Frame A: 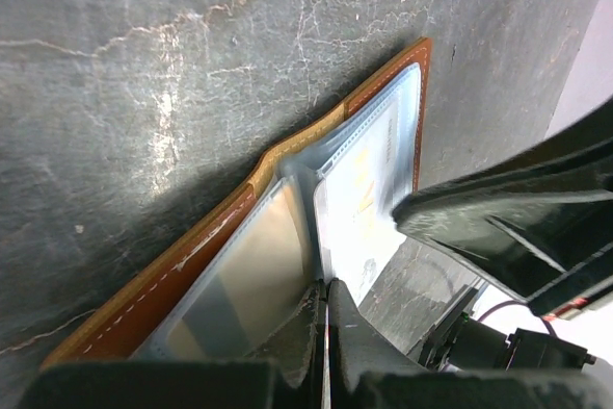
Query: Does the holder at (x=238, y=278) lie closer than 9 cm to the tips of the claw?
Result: Yes
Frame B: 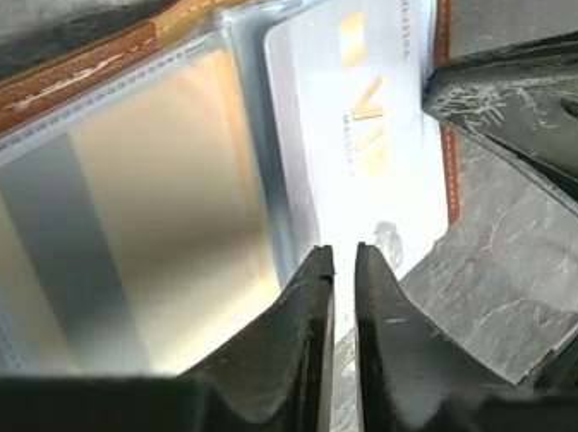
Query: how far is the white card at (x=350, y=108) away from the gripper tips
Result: Around 3.7 cm
